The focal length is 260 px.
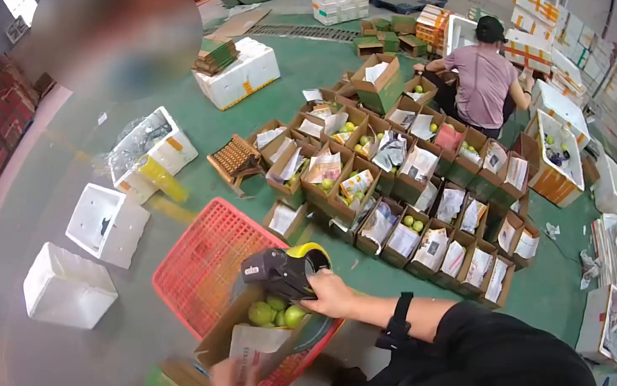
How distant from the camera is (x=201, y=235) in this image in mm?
801

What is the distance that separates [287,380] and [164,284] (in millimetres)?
503

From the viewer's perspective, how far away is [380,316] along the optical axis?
1.211 ft

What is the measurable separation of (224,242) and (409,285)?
1.02 meters

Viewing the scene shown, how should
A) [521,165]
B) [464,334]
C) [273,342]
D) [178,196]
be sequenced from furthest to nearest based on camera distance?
[178,196] → [521,165] → [273,342] → [464,334]

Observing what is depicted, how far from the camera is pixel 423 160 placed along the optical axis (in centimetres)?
111.0

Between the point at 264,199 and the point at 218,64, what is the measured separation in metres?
1.08

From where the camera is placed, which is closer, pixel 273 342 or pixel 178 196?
pixel 273 342

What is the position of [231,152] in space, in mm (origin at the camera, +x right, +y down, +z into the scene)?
(-453, -245, 1491)

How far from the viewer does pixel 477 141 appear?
110.9 cm

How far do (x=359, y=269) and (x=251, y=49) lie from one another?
193.1cm

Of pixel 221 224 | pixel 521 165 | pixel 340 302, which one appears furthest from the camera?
pixel 521 165

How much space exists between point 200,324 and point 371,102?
1.24 metres

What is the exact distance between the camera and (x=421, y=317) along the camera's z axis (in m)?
0.33

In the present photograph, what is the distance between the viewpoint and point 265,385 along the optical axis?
55.4 cm

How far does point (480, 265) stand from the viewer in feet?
3.43

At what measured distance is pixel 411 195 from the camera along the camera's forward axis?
1.18 meters

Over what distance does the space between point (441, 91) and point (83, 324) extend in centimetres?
309.9

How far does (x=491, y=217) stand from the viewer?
1.28 metres

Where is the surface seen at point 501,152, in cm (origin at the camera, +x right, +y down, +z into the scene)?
(103.4, -23.9, 110.0)

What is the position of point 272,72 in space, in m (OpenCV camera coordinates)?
(-0.299, -1.057, 2.082)

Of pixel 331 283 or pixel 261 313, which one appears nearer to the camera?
pixel 331 283

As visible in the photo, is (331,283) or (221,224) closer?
(331,283)
